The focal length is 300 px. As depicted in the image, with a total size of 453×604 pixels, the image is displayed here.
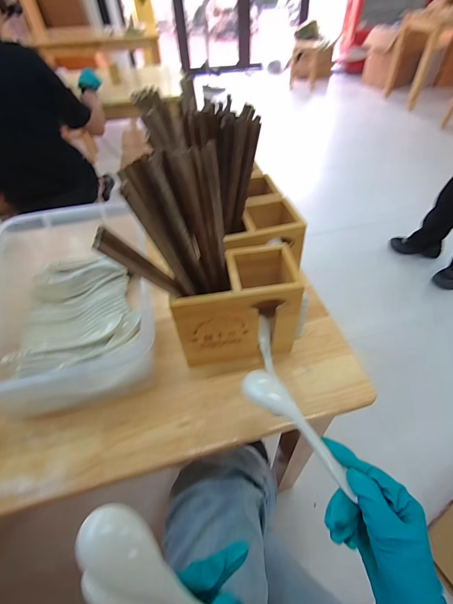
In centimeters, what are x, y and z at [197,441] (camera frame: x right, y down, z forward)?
(-3.8, 18.5, 39.2)

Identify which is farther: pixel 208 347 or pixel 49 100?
pixel 49 100

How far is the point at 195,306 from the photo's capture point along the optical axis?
0.368m

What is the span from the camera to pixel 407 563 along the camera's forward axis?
231 mm

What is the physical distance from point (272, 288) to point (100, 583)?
30.6 cm

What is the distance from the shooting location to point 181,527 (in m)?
0.421

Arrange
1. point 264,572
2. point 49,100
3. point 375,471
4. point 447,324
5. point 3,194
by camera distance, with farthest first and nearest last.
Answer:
point 447,324 > point 3,194 > point 49,100 > point 264,572 > point 375,471

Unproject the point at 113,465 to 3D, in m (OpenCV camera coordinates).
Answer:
(-0.139, 0.204, 0.375)

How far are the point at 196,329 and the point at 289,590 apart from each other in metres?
0.405

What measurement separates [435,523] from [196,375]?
3.074 feet

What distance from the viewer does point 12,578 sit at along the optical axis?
0.898 meters

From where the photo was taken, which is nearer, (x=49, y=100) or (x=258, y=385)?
(x=258, y=385)

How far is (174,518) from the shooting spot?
1.423 ft

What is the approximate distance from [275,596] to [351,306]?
176.7 cm

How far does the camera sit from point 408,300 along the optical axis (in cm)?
170.0

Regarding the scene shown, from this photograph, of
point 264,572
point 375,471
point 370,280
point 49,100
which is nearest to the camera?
point 375,471

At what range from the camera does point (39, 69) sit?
1.075m

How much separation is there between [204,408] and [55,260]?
42.4cm

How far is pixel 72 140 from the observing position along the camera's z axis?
3.916 feet

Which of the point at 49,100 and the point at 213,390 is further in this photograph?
the point at 49,100

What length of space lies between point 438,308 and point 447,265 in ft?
0.781

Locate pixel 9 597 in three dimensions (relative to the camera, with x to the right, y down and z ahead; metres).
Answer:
(-0.623, 0.855, 0.875)

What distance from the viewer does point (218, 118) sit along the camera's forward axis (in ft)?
1.287
